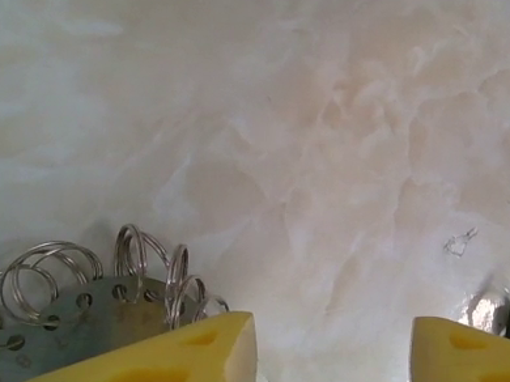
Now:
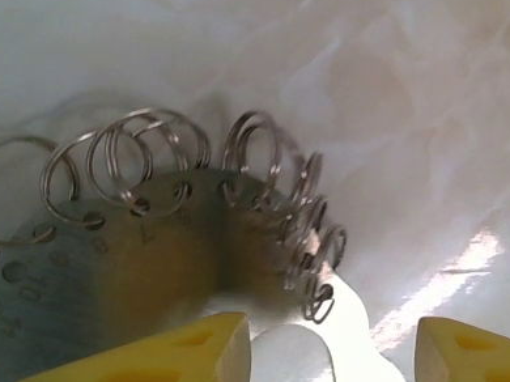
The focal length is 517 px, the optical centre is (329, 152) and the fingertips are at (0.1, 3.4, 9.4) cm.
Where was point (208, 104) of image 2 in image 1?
[95, 229]
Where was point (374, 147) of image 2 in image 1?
[237, 229]
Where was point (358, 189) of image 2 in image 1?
[231, 265]
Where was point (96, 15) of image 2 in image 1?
out of view
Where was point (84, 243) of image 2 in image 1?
[10, 363]
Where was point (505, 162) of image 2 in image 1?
[351, 214]
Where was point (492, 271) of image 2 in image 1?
[364, 303]
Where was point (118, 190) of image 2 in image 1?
[27, 313]
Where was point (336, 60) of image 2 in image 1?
[191, 172]
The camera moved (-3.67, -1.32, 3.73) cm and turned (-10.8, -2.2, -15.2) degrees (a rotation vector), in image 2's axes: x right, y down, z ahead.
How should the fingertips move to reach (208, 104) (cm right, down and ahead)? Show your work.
Match in image 1: (95, 229)
Lens distortion: small
With the camera's turn undone = (95, 229) rotated by (10.8, 2.2, 15.2) degrees = (119, 71)
Disparity in x = 119 − 208 = -89 px
Pixels from centre = 119 − 329 = -210 px
Depth = (focal length × move right − pixels from centre × move ahead) ÷ disparity = (517 × (-3.67) − (-210) × 3.73) ÷ (-89) = (-1897.39 − (-783.3)) ÷ (-89) = -1114.09 ÷ (-89) = 12.5 cm
Right of the camera = (x − centre x) × depth ÷ focal length = (208 − 329) × 12.5 ÷ 517 = -2.9 cm
Down from the camera = (y − centre y) × depth ÷ focal length = (104 − 152) × 12.5 ÷ 517 = -1.2 cm
From the fingertips = (right, down, depth) − fingertips = (-2.9, -1.2, 12.5) − (0.1, 3.4, 9.4) = (-3.0, -4.6, 3.1) cm
Would closing now pinch that exact spot? no
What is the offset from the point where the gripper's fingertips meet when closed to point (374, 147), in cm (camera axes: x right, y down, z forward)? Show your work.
Match in image 1: (237, 229)
Lens distortion: small
With the camera's turn undone = (237, 229) rotated by (10.8, 2.2, 15.2) degrees = (254, 108)
Disparity in x = 254 − 374 = -120 px
Pixels from centre = 254 − 329 = -75 px
Depth = (focal length × move right − pixels from centre × move ahead) ÷ disparity = (517 × (-3.67) − (-75) × 3.73) ÷ (-120) = (-1897.39 − (-279.75)) ÷ (-120) = -1617.64 ÷ (-120) = 13.5 cm
Right of the camera = (x − centre x) × depth ÷ focal length = (374 − 329) × 13.5 ÷ 517 = 1.2 cm
Down from the camera = (y − centre y) × depth ÷ focal length = (147 − 152) × 13.5 ÷ 517 = -0.1 cm
From the fingertips = (right, down, depth) − fingertips = (1.2, -0.1, 13.5) − (0.1, 3.4, 9.4) = (1.1, -3.5, 4.1) cm
Would closing now pinch that exact spot? no
